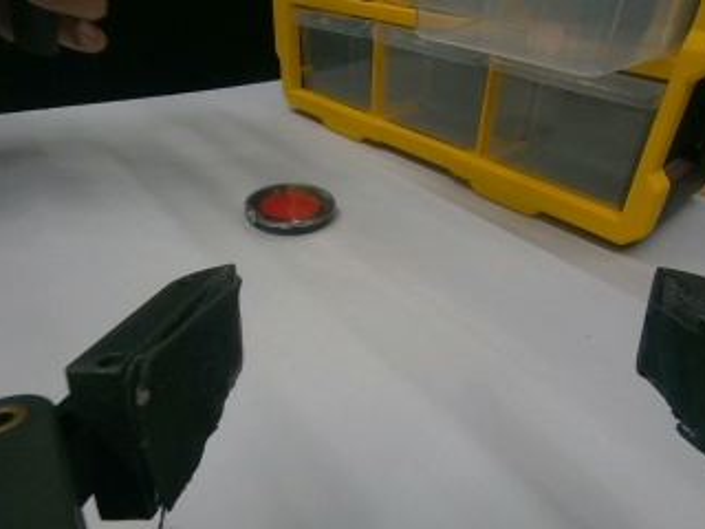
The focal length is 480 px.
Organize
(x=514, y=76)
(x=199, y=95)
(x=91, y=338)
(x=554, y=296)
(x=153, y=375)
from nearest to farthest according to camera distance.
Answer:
1. (x=153, y=375)
2. (x=91, y=338)
3. (x=554, y=296)
4. (x=514, y=76)
5. (x=199, y=95)

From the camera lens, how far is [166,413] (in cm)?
7.3

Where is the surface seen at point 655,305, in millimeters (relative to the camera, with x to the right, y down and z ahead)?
(55, 7, 82)

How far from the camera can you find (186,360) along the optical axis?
0.077m

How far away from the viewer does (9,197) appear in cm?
35.7

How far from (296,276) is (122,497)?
8.12 inches

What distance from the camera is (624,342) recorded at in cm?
23.0

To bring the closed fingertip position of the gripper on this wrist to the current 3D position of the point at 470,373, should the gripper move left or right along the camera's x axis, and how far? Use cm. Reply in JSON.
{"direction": "right", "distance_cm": 3.6}

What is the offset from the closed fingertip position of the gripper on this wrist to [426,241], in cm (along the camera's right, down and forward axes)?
(3.1, -2.2, 19.9)

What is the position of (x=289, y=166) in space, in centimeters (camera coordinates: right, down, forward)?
(-5.2, -8.3, 40.9)

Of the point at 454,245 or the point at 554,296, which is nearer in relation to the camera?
the point at 554,296

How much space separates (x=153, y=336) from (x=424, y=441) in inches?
5.47

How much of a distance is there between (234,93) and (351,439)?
50.3 cm

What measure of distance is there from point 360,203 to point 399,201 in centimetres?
3.0

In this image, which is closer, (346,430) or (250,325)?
(346,430)

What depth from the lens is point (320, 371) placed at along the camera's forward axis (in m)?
0.216

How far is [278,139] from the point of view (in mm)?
457

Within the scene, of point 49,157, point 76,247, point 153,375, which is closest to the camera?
point 153,375

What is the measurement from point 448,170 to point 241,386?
27.0 centimetres

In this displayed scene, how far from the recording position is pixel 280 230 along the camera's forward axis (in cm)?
31.2

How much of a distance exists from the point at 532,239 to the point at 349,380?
173 mm

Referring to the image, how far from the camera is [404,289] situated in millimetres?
266

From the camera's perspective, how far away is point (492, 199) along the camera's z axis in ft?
1.173

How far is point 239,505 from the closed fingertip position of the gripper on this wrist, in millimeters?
109

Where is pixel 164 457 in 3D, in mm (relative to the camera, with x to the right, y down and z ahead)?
(-27, 28, 72)

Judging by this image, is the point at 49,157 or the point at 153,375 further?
the point at 49,157

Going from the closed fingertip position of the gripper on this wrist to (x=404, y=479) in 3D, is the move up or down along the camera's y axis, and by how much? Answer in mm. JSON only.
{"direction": "down", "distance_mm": 71}
